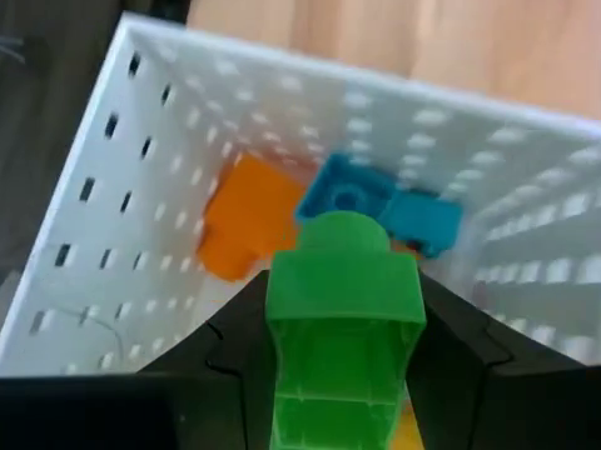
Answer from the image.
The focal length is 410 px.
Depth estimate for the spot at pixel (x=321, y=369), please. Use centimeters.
Roughly 8.4 cm from the viewpoint.
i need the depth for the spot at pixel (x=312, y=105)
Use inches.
Its depth is about 4.9 in.
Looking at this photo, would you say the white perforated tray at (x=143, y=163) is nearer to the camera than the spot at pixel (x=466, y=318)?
No
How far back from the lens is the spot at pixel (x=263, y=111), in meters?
About 0.144 m from the camera.
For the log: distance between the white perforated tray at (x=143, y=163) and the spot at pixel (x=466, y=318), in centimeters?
Best guess: 11.5 cm.
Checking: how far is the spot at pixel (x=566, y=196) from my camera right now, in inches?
Roughly 4.7 in.
